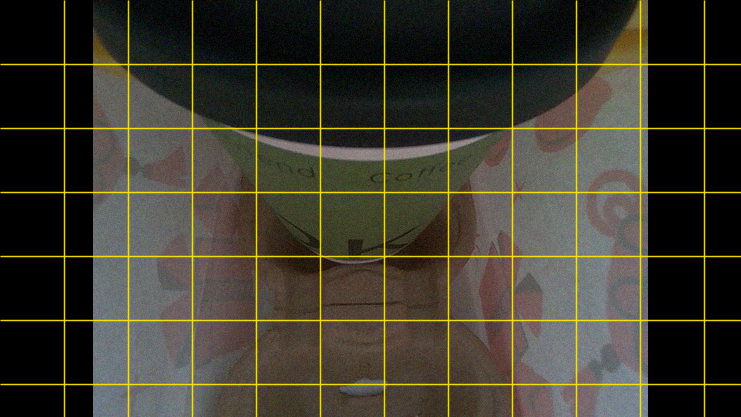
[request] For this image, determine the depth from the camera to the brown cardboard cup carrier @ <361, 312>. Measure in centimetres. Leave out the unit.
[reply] 13.2
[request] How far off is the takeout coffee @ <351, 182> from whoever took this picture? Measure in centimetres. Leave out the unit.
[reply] 6.4
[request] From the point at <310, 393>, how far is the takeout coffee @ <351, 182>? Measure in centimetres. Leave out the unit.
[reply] 9.9
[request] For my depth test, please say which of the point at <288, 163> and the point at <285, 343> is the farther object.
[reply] point at <285, 343>
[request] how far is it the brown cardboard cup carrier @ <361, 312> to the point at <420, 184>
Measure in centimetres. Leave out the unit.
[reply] 7.8
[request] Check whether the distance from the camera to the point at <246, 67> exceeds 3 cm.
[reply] Yes
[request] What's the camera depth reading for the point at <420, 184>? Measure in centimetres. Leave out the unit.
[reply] 6.9
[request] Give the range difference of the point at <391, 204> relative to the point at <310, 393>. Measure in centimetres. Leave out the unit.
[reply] -5.0
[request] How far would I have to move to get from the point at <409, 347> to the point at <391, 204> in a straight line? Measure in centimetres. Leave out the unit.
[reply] 7.5
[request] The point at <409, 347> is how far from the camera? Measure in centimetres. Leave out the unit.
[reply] 12.9
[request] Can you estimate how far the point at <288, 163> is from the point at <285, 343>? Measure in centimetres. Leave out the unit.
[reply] 8.6
